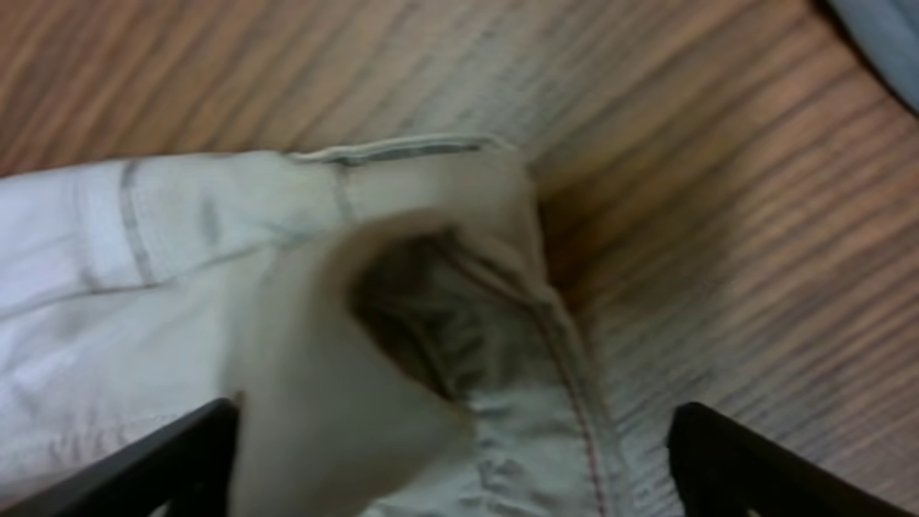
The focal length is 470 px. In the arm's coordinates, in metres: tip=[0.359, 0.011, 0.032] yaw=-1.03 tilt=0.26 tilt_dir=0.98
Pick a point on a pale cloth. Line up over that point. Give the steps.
Pale cloth: pixel (170, 320)
Going straight down, the gripper lands at: (469, 362)
Error right in the image: about -0.091 m
Error up in the image: about 0.007 m
Image right, in the arm's axes = (cos(yaw), sin(yaw)) = (cos(-1.03), sin(-1.03)) = (0.515, -0.857)
Image up, in the arm's axes = (-sin(yaw), cos(yaw)) = (0.857, 0.515)
Move = error right * image right + error up * image up = -0.091 * (0.515, -0.857) + 0.007 * (0.857, 0.515) = (-0.041, 0.082) m
Target = tip + move = (0.359, 0.011) + (-0.041, 0.082) = (0.318, 0.093) m
Length of the move = sqrt((-0.041)^2 + 0.082^2) = 0.092 m
Lined up before the move (within 0.02 m)? 0.092 >= 0.02, so no
